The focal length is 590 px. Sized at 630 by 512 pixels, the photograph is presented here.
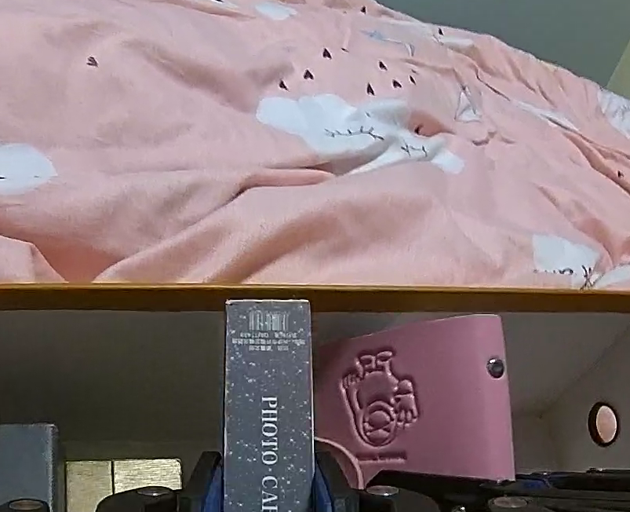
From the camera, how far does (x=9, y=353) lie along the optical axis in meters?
0.185

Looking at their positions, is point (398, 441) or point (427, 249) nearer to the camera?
point (398, 441)

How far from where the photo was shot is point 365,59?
663 millimetres

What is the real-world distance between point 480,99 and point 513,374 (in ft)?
2.222

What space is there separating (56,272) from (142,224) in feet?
0.197

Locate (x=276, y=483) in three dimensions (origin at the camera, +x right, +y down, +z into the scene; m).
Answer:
(-0.009, 0.052, 0.128)

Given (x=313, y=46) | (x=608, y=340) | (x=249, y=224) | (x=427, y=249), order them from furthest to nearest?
1. (x=313, y=46)
2. (x=427, y=249)
3. (x=249, y=224)
4. (x=608, y=340)

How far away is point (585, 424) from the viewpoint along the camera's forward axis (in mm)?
285

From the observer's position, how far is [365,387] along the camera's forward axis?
7.83 inches

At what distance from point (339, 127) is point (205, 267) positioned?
26.5 cm

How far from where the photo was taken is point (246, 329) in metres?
0.148

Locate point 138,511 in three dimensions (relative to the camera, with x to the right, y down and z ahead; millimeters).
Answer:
(-30, 43, 89)

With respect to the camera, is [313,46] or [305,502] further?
[313,46]

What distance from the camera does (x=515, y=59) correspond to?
3.474 feet

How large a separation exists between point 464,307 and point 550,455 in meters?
0.145

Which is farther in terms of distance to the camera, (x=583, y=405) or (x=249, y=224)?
(x=249, y=224)

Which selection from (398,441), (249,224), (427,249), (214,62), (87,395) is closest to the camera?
(398,441)

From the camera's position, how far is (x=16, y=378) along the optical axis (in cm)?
19.3

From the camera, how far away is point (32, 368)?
0.631ft

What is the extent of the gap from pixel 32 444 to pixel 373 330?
0.130m

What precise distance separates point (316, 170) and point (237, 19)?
1.050 ft

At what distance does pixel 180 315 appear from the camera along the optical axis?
0.192 meters

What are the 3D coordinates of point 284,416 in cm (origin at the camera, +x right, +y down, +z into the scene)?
(-0.7, 3.9, 13.8)
